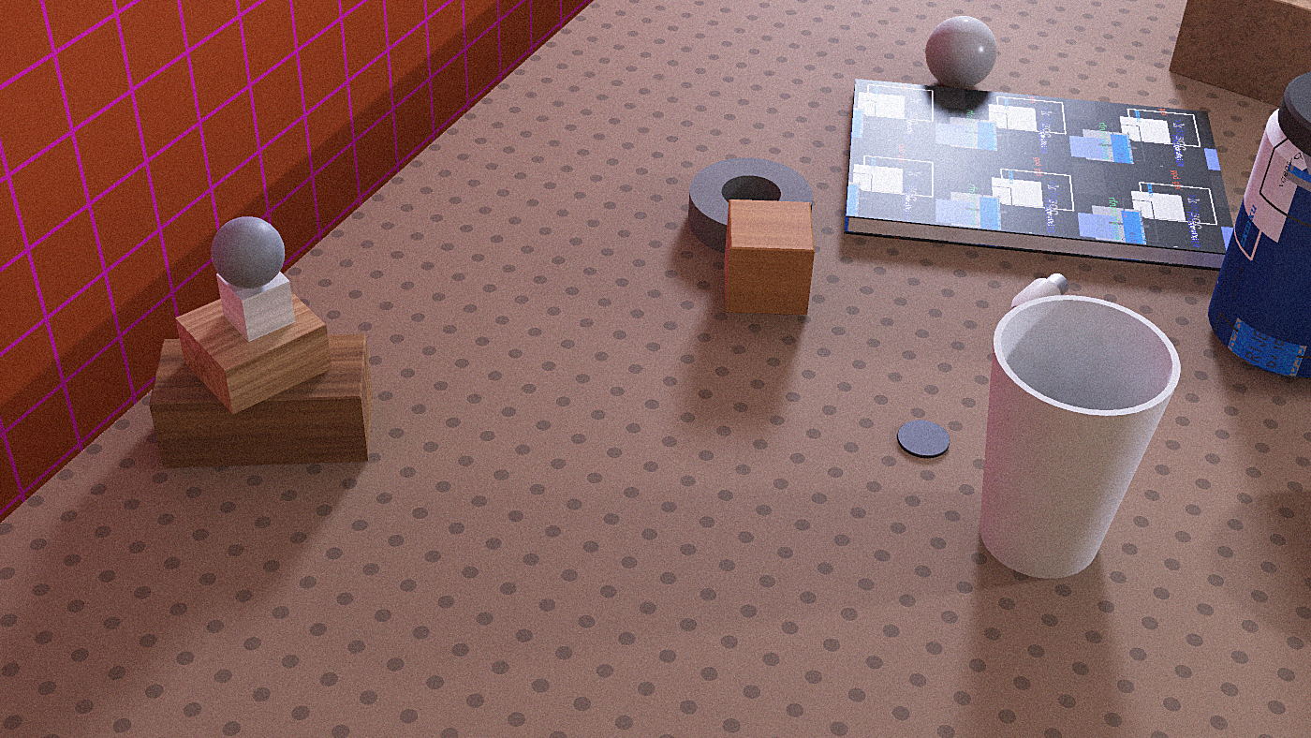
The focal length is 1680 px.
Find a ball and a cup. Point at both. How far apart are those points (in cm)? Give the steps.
Ball: pixel (247, 252), depth ≈ 69.8 cm
Cup: pixel (1060, 447), depth ≈ 66.6 cm
Gap in the image plane ≈ 33.9 cm
Depth gap = 69.8 - 66.6 = 3.2 cm
Distance = √(gap in the image plane² + depth gap²) = √(33.9² + 3.2²) = 34.1 cm
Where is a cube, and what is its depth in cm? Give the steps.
Location: (257, 306)
Edges: (223, 309), (291, 299)
Size in pixels = √((291 - 223)² + (309 - 299)²) = 69 px
True size ≈ 3.0 cm
Distance from the camera = focal length · true size / size in pixels = 1680 · 3.0 / 69 = 73.0 cm
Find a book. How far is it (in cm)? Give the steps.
Location: (1036, 175)
Edges: (849, 156), (1225, 192)
Size in pixels = √((1225 - 849)² + (192 - 156)²) = 378 px
True size ≈ 20.8 cm
Distance from the camera = focal length · true size / size in pixels = 1680 · 20.8 / 378 = 92.4 cm
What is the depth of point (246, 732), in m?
0.65
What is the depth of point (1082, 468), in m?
0.67
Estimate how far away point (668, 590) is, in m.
0.71
